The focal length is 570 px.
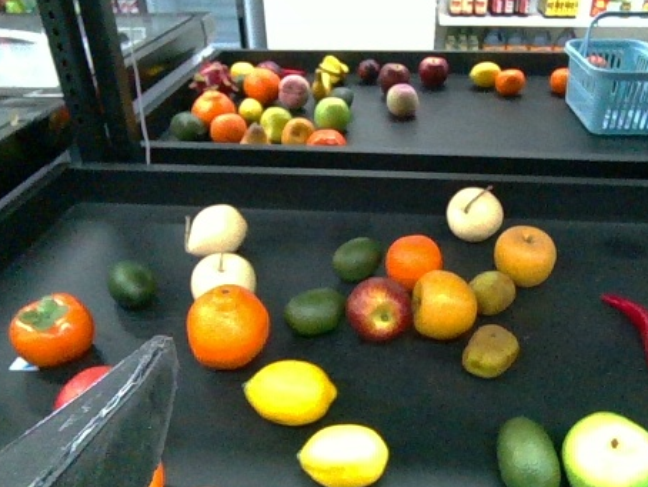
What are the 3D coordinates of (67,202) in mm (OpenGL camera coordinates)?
(-459, 75, -1057)

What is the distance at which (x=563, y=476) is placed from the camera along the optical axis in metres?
0.531

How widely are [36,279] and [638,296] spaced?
87.4 cm

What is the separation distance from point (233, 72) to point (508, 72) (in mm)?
803

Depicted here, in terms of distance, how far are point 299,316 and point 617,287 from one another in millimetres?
448

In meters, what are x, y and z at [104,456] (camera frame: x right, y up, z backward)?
(-0.030, -0.029, -0.080)

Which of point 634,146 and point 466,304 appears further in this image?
point 634,146

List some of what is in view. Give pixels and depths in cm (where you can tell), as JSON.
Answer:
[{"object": "shelf", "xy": [414, 176]}, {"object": "lemon", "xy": [343, 456], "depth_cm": 53.5}]

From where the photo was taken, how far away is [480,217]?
86.5cm

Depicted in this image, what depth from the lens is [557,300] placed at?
755mm

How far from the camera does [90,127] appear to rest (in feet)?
3.350

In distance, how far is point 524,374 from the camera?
64.7 cm

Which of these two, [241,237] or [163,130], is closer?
[241,237]

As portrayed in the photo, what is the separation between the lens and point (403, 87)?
4.692ft

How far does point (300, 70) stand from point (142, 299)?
1.227m

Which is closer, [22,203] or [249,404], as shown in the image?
[249,404]

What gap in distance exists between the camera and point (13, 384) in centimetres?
69.6

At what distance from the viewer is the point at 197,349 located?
67.1 cm
